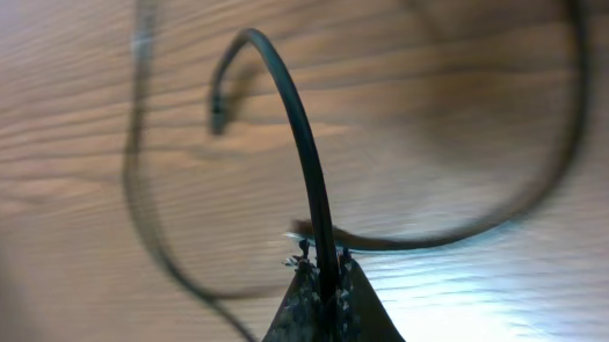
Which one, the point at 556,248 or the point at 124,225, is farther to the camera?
the point at 124,225

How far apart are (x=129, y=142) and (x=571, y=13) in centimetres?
26.1

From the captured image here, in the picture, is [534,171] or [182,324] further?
[182,324]

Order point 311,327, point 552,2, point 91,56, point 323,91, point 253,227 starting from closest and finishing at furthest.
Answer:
point 311,327 < point 552,2 < point 323,91 < point 253,227 < point 91,56

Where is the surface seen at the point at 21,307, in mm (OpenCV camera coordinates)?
(-227, 110, 312)

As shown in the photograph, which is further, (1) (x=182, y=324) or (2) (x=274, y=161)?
(1) (x=182, y=324)

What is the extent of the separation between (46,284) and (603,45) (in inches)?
15.05

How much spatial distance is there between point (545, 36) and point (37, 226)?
1.181 ft

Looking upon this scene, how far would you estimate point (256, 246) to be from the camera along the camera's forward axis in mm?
220

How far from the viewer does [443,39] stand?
0.174 m

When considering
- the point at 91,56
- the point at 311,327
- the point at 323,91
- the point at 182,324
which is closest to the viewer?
the point at 311,327

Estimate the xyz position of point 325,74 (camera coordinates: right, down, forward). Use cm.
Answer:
(1.1, -5.2, 20.0)

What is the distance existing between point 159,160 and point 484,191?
0.194 meters

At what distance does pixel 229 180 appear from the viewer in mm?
226

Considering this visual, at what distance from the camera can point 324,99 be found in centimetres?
20.0

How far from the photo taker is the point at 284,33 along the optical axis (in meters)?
0.209

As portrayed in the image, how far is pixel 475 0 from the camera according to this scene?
0.551 feet

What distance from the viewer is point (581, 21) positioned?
15.1 cm

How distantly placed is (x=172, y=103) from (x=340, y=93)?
114mm

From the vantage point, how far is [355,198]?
0.194m

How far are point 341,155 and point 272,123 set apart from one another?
45mm

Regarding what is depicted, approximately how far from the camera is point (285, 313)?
2.91 inches

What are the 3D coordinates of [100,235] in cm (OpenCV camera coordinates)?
(-14.5, 4.6, 27.3)
